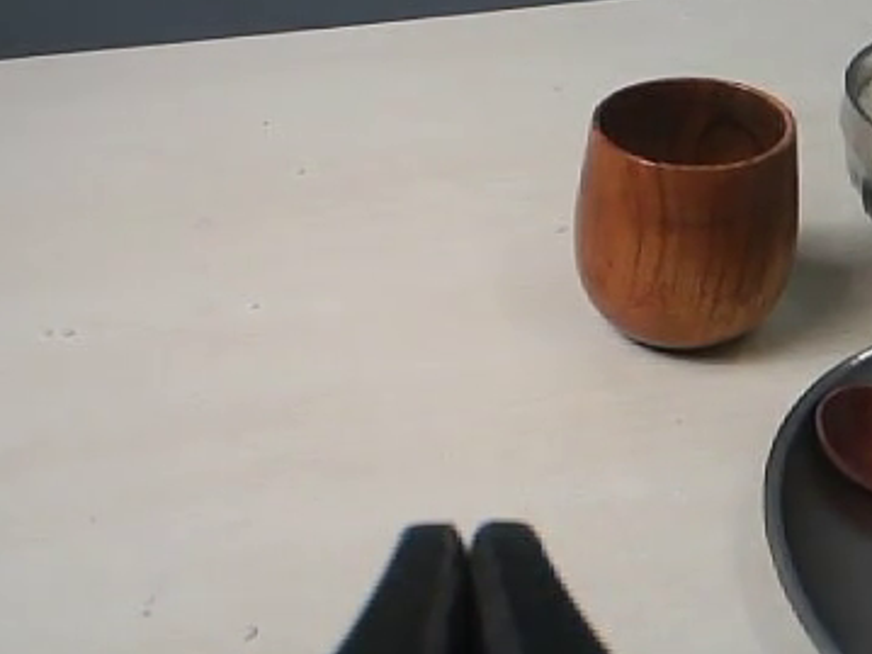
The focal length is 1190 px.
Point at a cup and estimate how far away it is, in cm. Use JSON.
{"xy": [686, 203], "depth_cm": 36.9}
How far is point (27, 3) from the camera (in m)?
0.958
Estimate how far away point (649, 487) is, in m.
0.363
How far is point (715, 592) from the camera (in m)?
0.329
